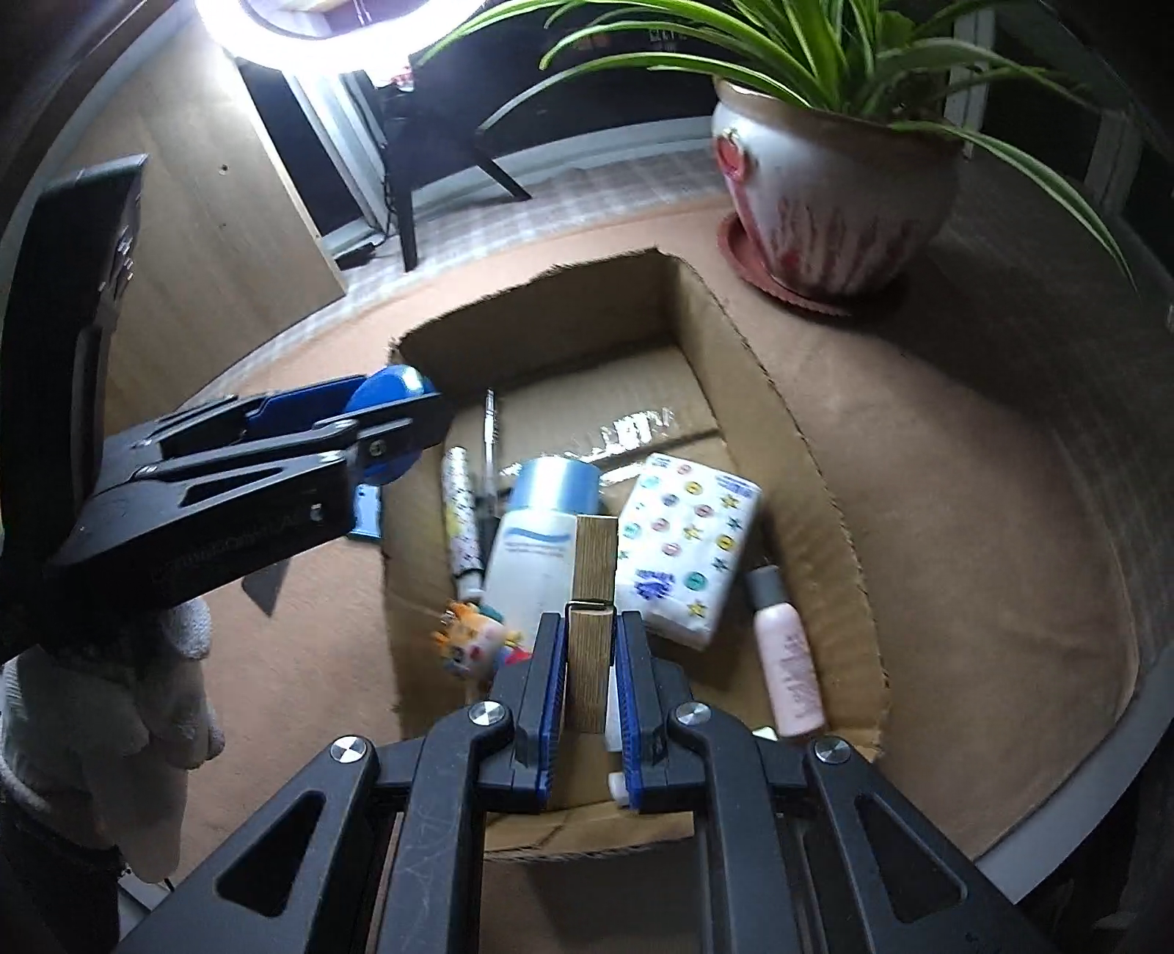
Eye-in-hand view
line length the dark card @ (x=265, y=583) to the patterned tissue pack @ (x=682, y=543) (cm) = 27.7
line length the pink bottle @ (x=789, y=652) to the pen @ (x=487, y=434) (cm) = 19.0
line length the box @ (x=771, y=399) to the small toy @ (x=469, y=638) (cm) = 15.1
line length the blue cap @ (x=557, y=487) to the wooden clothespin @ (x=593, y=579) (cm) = 9.4
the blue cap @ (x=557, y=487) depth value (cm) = 20.5
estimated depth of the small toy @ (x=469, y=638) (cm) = 15.9
